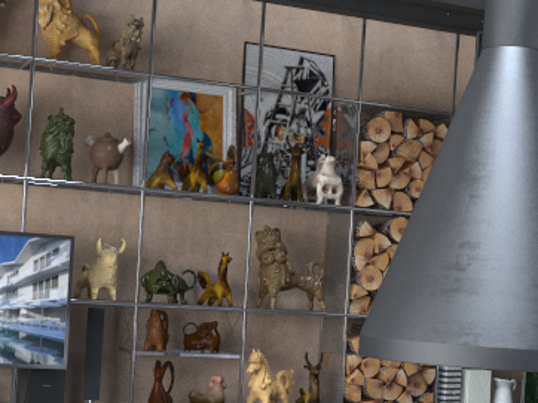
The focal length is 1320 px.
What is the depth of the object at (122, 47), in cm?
655.8
